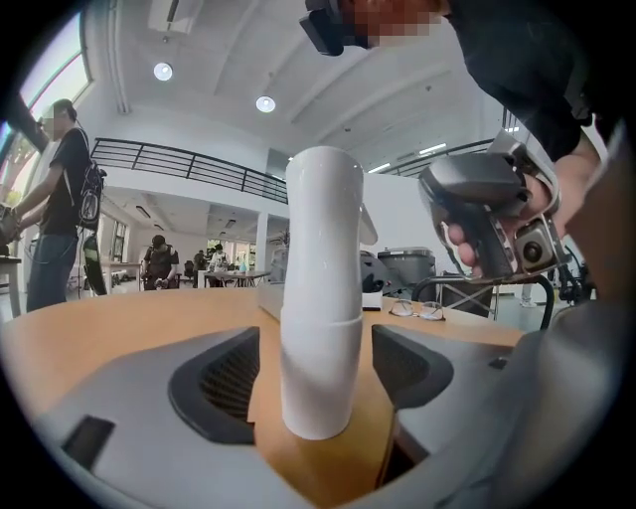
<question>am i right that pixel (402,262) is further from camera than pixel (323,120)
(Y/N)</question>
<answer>N</answer>
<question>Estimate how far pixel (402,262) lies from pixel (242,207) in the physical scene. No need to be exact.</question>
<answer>490 centimeters</answer>
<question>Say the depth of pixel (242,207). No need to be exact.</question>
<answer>464 centimeters</answer>
